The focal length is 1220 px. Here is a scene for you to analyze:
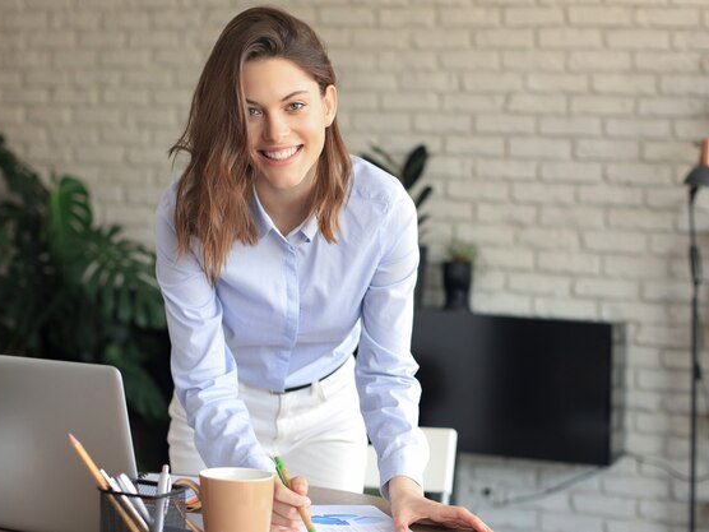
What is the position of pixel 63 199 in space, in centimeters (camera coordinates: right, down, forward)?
(-108, -25, 455)

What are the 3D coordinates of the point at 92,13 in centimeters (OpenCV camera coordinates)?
(-108, -104, 505)

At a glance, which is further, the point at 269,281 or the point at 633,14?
the point at 633,14

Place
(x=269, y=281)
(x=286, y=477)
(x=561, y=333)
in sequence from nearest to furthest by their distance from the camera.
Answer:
1. (x=286, y=477)
2. (x=269, y=281)
3. (x=561, y=333)

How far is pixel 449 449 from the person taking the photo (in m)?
2.42

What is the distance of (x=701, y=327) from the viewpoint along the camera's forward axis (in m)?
4.26

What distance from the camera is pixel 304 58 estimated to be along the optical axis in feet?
6.25

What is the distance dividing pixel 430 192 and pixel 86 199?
4.36 ft

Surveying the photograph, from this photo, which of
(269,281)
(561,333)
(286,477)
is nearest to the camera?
(286,477)

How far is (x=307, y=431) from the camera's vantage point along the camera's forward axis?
2264 millimetres

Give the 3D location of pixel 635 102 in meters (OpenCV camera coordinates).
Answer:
(0.99, -0.58, 4.31)

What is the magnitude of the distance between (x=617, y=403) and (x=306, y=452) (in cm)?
228

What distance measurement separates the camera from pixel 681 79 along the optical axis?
4262 mm

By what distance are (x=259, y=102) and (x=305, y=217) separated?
0.31m

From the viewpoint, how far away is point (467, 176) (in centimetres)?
452

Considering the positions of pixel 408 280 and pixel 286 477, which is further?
pixel 408 280

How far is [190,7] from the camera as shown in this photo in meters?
4.89

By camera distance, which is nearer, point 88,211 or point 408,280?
point 408,280

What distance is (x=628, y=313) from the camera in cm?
434

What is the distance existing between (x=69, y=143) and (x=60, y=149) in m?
0.05

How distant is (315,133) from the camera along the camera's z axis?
74.2 inches

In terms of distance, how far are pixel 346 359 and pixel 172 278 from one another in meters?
0.50

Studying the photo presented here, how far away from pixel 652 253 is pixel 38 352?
2336 millimetres
